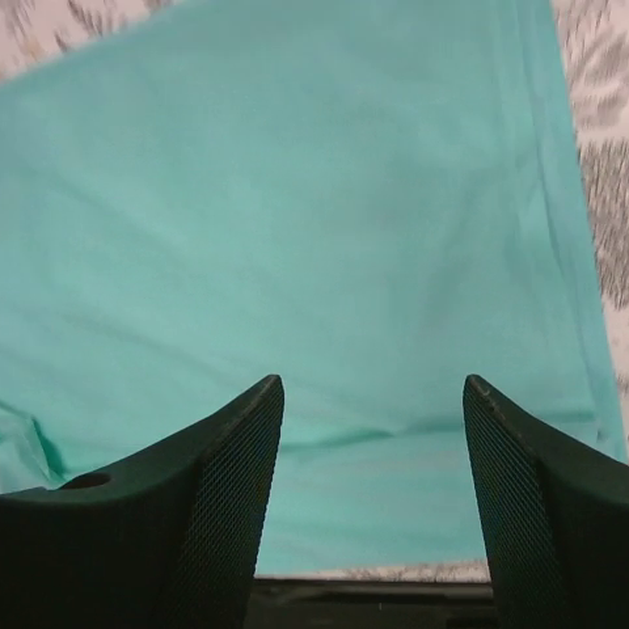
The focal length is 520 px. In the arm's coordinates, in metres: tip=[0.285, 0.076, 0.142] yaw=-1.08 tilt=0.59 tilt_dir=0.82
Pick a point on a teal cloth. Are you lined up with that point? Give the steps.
Teal cloth: pixel (319, 193)
Going straight down, the gripper lands at: (427, 281)
Gap right in the image ≈ -0.057 m
Gap up in the image ≈ 0.044 m
Image right, in the arm's axes = (cos(yaw), sin(yaw)) = (cos(-1.08), sin(-1.08)) = (0.471, -0.882)
Image up, in the arm's axes = (-sin(yaw), cos(yaw)) = (0.882, 0.471)
Move = gap right × image right + gap up × image up = -0.057 × (0.471, -0.882) + 0.044 × (0.882, 0.471) = (0.012, 0.071) m
New position = tip + move = (0.285, 0.076) + (0.012, 0.071) = (0.297, 0.147) m
Length of the move = √(0.012² + 0.071²) = 0.072 m
Lined up (within 0.02 m)? 0.072 ≥ 0.02, so no
